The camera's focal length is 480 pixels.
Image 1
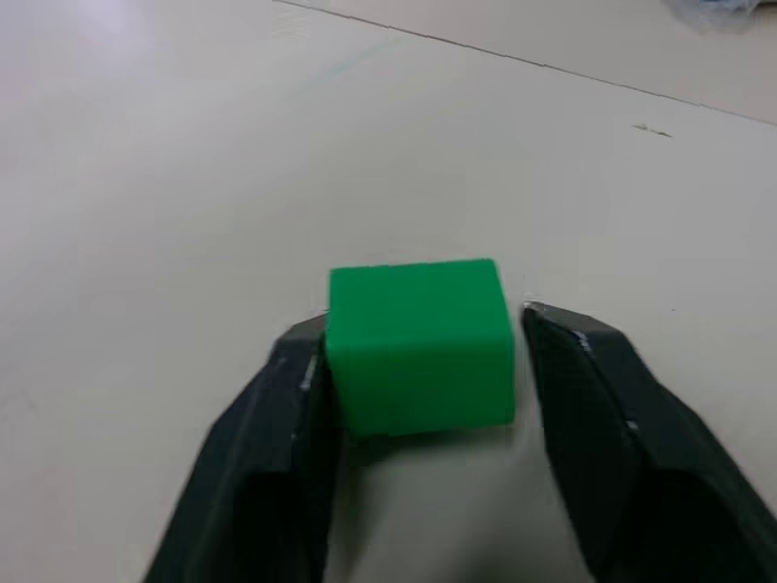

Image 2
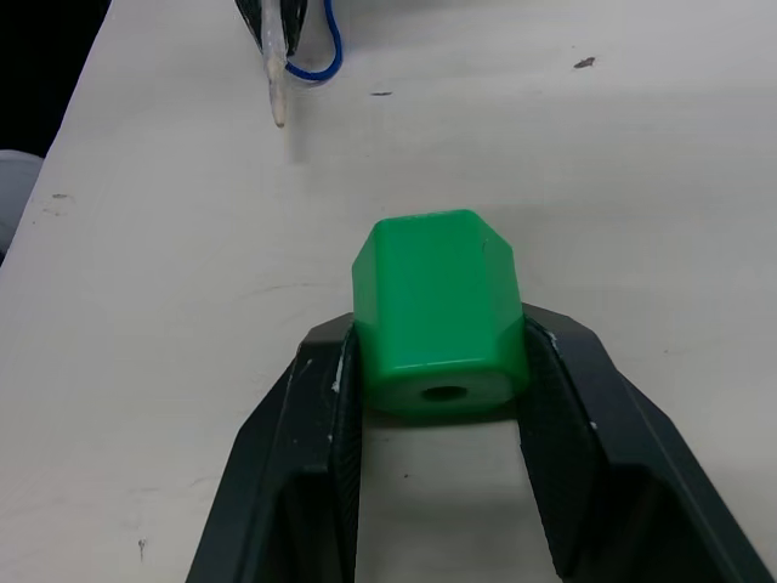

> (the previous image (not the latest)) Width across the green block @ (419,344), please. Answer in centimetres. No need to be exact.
Just about 3 centimeters.
